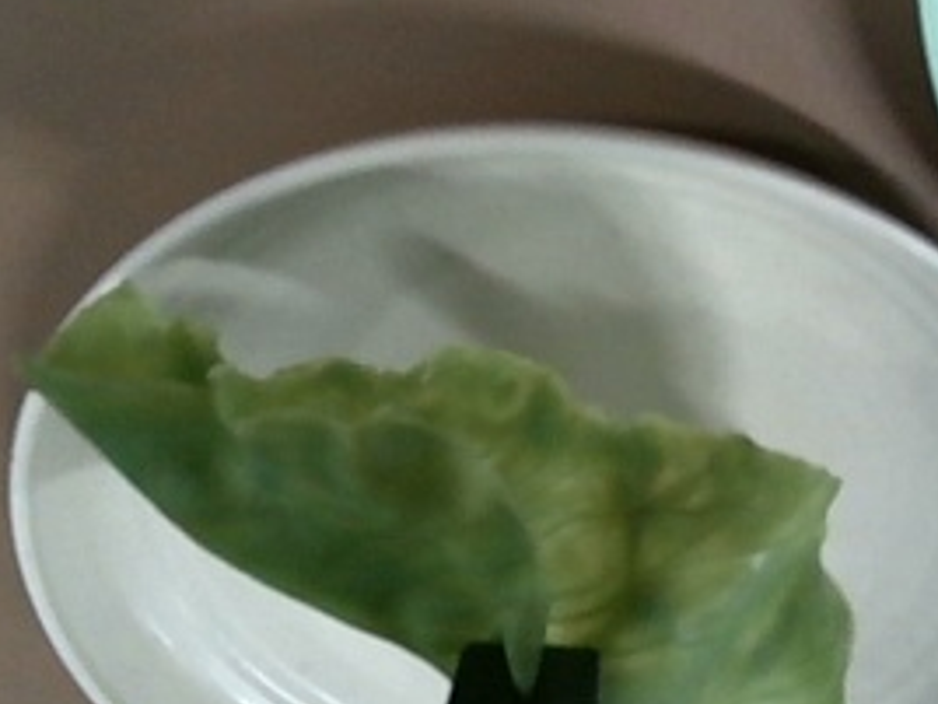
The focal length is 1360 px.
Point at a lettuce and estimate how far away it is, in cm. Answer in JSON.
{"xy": [449, 502], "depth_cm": 15.5}
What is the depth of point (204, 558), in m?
0.26
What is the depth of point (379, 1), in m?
0.21
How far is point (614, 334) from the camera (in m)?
0.23
